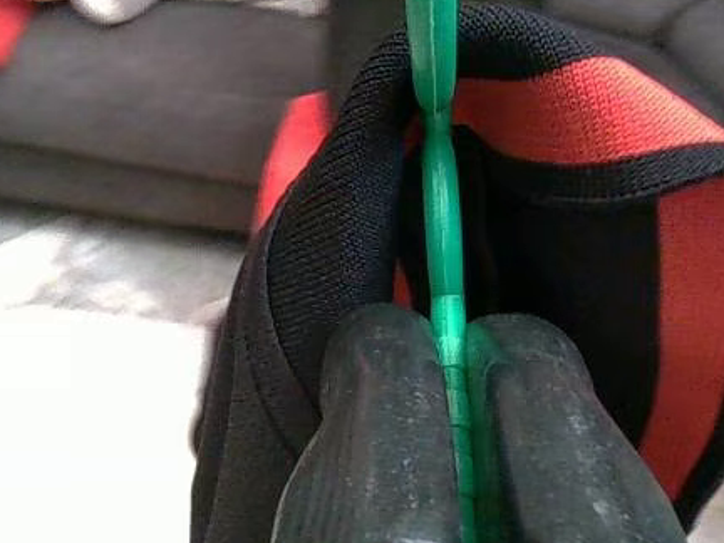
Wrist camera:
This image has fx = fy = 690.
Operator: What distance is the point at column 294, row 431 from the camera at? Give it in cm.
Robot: Somewhere near 10.3cm.
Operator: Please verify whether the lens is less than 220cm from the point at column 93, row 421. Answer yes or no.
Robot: yes
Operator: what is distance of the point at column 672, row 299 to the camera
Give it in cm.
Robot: Close to 9.8cm.
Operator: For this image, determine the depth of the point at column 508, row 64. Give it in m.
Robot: It's about 0.098m away.
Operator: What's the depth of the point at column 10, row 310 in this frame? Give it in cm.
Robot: The depth is 104.7cm.
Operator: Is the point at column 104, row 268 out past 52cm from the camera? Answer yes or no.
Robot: yes
